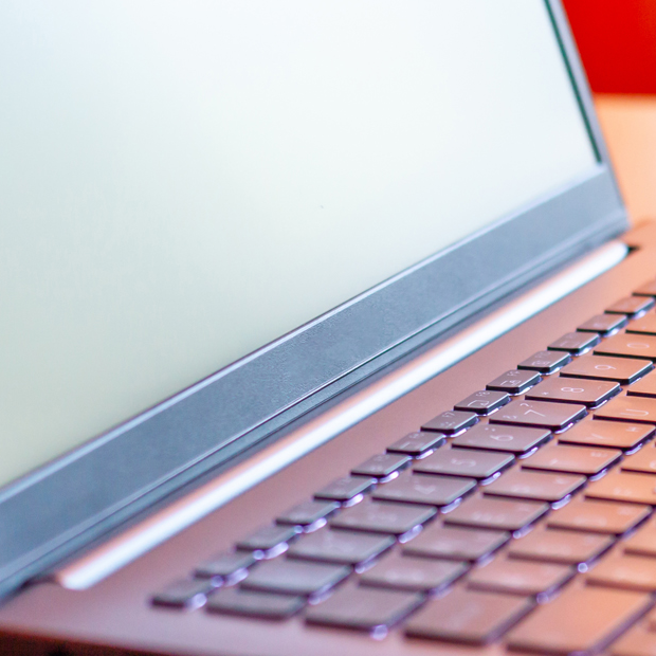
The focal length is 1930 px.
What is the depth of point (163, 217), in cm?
47.5
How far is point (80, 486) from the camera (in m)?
0.43
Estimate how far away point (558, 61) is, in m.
0.64
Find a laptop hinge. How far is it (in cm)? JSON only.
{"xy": [331, 424], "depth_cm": 48.5}
